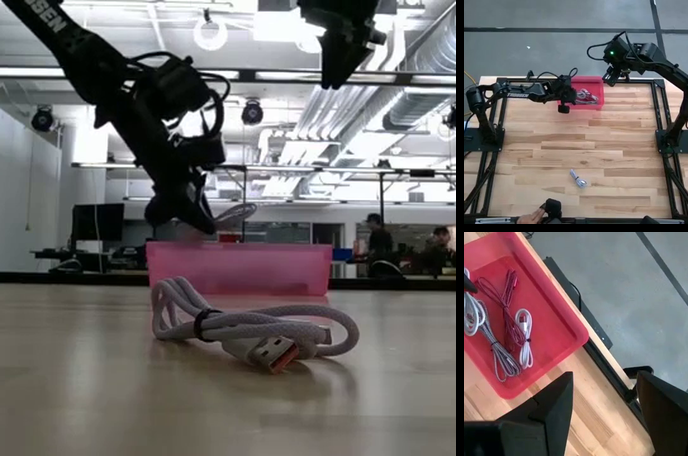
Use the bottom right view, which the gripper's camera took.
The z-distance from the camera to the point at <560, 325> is 43.6 cm.
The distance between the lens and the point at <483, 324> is 38.0 cm.
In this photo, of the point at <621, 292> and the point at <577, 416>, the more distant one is the point at <621, 292>.
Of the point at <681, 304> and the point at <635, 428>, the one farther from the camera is the point at <681, 304>.
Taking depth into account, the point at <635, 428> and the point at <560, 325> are 28.3 cm apart.
